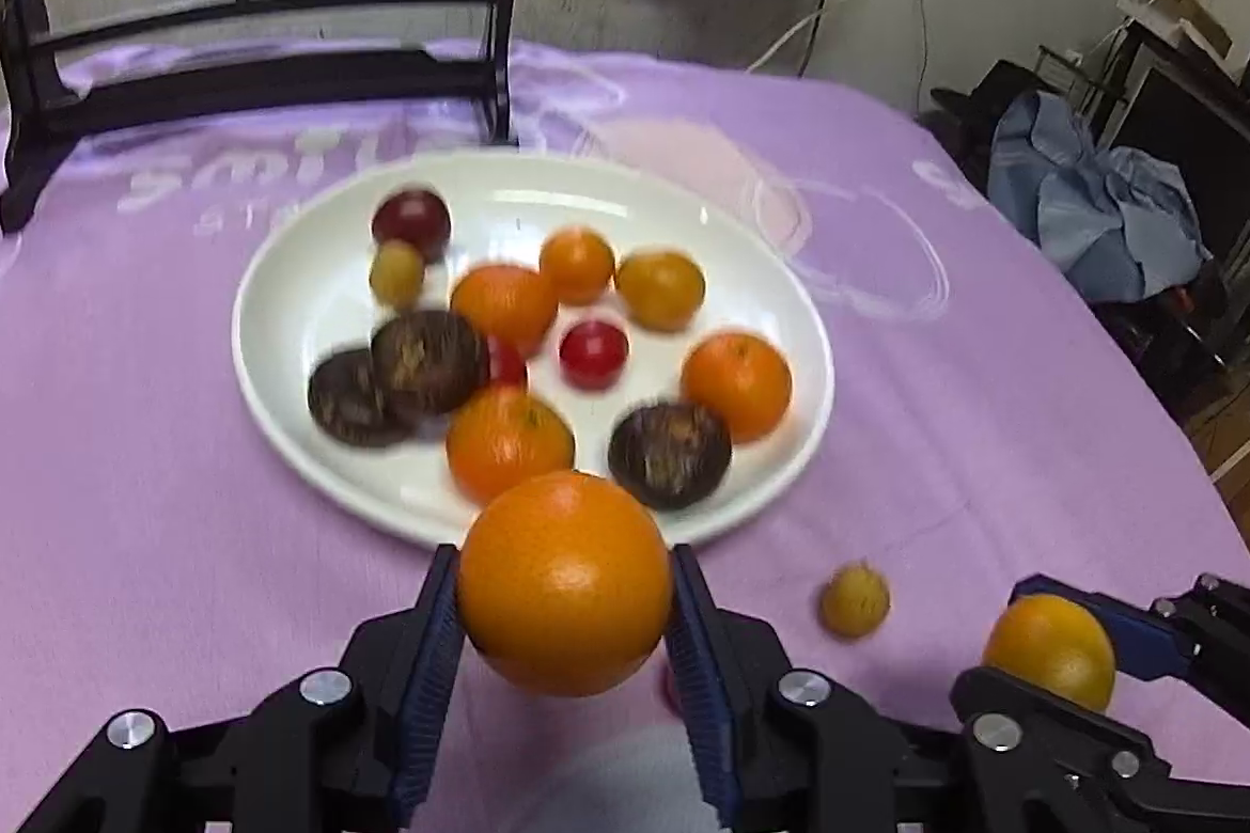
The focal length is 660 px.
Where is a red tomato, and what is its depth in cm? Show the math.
Position in the image: (592, 352)
Edge pixels: (576, 386), (608, 322)
Size in the image = √((608 - 576)² + (386 - 322)²) = 72 px
True size ≈ 2.9 cm
Depth = focal length · true size / size in the image = 660 · 2.9 / 72 = 26.6 cm
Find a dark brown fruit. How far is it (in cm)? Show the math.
Position in the image: (669, 454)
Edge pixels: (608, 455), (731, 455)
Size in the image = 731 - 608 = 123 px
True size ≈ 4.4 cm
Depth = focal length · true size / size in the image = 660 · 4.4 / 123 = 23.6 cm
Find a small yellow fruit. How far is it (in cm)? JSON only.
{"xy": [859, 598], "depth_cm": 20.9}
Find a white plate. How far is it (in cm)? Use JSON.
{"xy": [301, 304], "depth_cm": 27.8}
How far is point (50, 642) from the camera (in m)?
0.167
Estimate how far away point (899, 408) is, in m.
0.301
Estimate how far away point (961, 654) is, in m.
0.216
